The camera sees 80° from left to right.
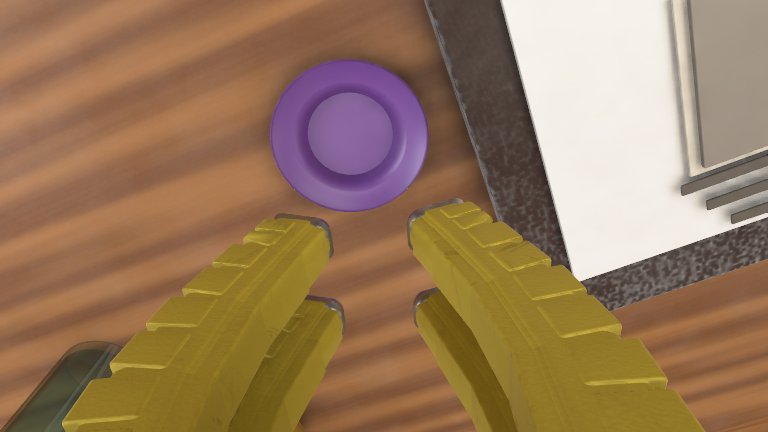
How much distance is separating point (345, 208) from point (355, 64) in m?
0.095

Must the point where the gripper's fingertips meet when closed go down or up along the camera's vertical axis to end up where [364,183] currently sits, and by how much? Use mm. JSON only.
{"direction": "up", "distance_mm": 41}

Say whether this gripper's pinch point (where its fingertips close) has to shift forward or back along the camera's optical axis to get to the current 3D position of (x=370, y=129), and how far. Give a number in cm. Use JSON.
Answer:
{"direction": "forward", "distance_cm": 15.6}

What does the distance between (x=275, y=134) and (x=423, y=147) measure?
0.308 ft

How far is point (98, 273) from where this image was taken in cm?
34.8

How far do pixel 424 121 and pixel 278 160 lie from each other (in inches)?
3.78

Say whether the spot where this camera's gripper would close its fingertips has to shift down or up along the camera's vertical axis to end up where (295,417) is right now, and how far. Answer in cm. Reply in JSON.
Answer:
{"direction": "down", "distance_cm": 3.4}

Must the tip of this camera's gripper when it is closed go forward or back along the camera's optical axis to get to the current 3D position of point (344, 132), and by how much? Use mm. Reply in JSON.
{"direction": "forward", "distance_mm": 156}

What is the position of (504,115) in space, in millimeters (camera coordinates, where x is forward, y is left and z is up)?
(283, -74, 62)

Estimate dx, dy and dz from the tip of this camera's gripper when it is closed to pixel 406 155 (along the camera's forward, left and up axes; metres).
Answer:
(0.153, -0.018, 0.059)

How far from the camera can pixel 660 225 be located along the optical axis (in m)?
0.319

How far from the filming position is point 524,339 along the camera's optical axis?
8.5 cm

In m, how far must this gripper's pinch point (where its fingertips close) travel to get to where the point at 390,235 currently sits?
0.199

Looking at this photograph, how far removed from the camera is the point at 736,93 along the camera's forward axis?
268mm

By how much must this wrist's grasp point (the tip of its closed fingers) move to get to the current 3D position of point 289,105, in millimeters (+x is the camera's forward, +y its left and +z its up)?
(134, 55, 87)

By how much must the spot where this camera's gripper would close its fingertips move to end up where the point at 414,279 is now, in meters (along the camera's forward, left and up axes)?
(0.218, -0.027, -0.031)

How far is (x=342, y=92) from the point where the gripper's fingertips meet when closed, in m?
0.174

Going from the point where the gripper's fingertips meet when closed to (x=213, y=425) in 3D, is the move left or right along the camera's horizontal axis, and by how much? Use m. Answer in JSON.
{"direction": "left", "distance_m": 0.027}

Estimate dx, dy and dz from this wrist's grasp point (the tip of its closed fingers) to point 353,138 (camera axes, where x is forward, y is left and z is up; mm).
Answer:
(158, 17, 70)

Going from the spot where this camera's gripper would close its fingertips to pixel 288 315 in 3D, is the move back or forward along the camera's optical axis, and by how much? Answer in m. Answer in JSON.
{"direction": "back", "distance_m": 0.030}
